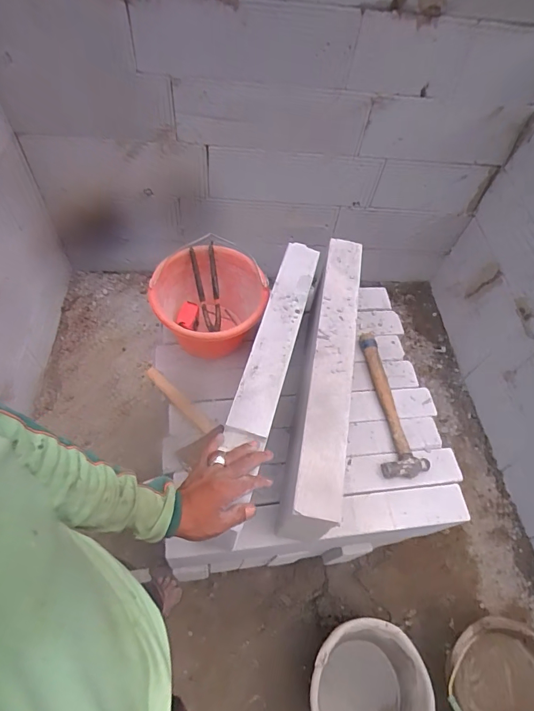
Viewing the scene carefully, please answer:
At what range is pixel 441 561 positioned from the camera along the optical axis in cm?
135.0

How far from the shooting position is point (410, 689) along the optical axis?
3.353ft

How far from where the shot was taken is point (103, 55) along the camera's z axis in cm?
119.2

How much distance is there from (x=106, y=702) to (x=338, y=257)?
2.561 ft

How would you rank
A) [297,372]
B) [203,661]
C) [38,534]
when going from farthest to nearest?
[203,661] → [297,372] → [38,534]

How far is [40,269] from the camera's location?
4.702ft

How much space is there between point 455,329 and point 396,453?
950mm

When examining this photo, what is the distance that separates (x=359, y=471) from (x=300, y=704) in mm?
704

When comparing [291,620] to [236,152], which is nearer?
[291,620]

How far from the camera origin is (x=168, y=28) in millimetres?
1104

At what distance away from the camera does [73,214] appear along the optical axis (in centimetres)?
153.8

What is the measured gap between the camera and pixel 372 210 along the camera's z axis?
1.51 m

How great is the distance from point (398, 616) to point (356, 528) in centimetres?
66.0

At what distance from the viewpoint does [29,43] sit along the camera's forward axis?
1.19 metres

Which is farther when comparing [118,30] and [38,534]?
[118,30]

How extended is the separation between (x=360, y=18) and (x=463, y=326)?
1.04 metres

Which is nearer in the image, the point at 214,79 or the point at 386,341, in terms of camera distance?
the point at 386,341

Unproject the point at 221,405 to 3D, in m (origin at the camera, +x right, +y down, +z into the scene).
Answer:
(-0.096, 0.106, 0.904)

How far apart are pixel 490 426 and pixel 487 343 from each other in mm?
289

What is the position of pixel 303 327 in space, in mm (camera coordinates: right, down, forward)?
(89, -68, 1031)

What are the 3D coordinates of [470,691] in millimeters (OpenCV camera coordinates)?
(497, 823, 1040)

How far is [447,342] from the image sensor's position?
5.480 ft

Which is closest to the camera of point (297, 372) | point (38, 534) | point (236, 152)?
point (38, 534)
